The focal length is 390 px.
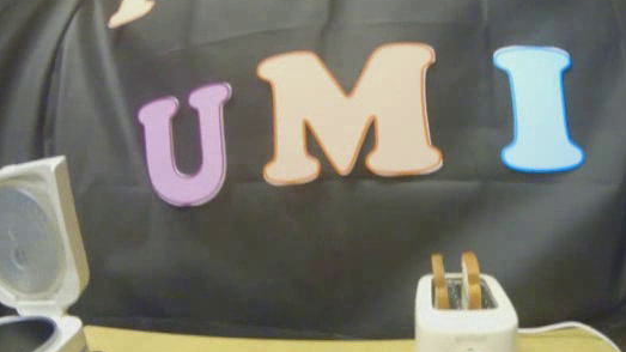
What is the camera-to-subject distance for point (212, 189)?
845 mm

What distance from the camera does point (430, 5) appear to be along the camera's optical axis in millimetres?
764

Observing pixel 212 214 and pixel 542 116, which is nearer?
pixel 542 116

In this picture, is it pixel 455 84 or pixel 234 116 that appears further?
pixel 234 116

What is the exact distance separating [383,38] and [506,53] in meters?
0.26

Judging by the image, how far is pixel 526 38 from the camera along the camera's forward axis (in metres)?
0.70

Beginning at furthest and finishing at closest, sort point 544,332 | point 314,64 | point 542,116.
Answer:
1. point 314,64
2. point 542,116
3. point 544,332

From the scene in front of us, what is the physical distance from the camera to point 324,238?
0.78 m

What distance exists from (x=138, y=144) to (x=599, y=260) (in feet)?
3.53

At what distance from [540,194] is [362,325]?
480 millimetres

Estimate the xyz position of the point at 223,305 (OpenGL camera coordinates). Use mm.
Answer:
(-218, -323, -824)

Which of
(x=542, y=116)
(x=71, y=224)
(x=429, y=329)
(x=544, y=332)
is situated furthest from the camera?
(x=542, y=116)

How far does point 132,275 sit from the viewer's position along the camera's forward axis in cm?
86.9

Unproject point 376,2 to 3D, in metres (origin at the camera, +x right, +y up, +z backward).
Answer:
(0.114, 0.458, -0.793)

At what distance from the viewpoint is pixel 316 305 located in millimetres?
774

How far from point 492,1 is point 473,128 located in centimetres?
36.9

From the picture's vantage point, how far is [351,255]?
0.76m

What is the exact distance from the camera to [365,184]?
0.76 metres

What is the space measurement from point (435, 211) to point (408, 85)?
297mm

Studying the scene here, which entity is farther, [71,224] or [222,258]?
[222,258]

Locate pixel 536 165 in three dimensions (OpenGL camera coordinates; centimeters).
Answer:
(42.6, 4.1, -65.8)

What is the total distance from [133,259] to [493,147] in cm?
87.1

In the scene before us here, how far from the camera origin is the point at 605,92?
0.63 m
